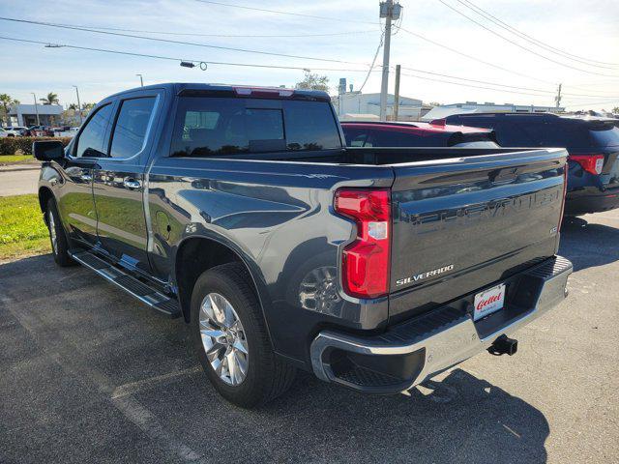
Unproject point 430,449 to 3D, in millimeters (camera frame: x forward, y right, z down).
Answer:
(2576, 650, 1167)

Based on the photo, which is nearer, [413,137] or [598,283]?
[598,283]

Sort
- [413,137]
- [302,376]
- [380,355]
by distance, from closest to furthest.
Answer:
[380,355] → [302,376] → [413,137]

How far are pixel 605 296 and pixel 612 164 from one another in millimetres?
2995

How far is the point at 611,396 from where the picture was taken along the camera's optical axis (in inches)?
121

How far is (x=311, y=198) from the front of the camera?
7.41ft

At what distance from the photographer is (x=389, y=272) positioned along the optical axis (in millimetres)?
2160

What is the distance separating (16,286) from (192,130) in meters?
3.20

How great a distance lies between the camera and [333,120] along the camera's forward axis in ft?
14.8

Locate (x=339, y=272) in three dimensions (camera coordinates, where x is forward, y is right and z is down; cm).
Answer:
(215, 14, 18)

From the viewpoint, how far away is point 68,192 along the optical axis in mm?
5066

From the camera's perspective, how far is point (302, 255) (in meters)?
2.30

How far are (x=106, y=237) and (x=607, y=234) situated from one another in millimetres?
7184

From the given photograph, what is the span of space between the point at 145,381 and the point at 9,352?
1277 mm

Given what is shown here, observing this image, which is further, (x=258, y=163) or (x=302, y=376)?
(x=302, y=376)

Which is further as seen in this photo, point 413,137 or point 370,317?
point 413,137

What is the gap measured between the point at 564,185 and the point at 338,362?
6.81 ft

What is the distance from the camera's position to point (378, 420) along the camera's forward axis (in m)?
2.85

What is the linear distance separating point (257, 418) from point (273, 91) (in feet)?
8.21

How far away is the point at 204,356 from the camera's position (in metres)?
3.15

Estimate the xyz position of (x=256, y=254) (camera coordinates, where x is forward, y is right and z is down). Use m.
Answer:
(2.56, -0.28, 0.12)

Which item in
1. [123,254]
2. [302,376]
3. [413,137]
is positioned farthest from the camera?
[413,137]

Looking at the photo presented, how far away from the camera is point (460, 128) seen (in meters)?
7.14
